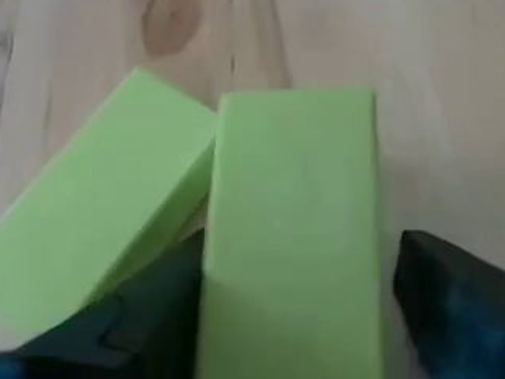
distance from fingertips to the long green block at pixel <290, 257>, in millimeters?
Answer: 31 mm.
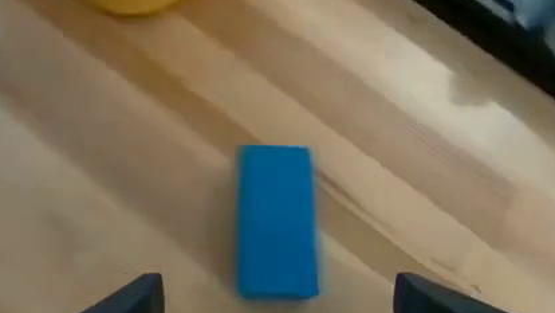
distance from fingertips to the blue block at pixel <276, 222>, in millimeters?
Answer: 60 mm.
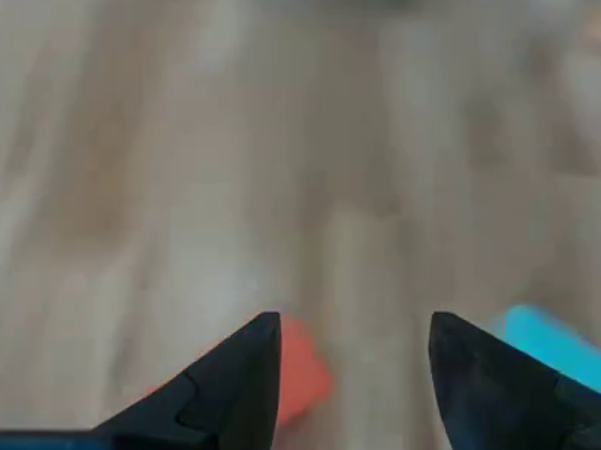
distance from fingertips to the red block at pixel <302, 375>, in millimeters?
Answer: 89 mm.
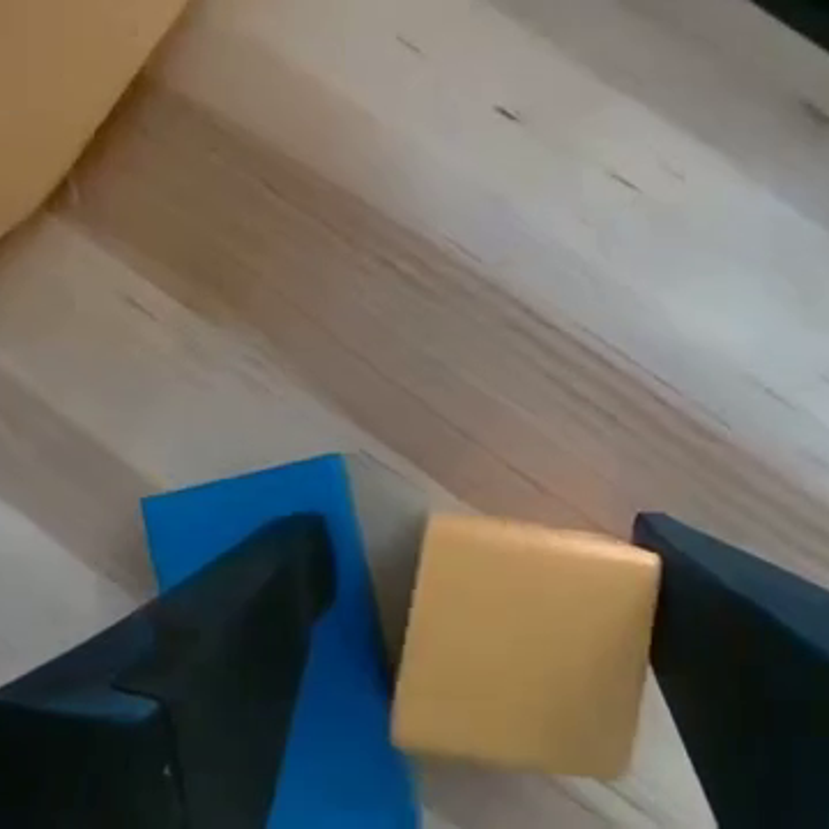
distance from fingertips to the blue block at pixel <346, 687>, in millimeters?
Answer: 28 mm.
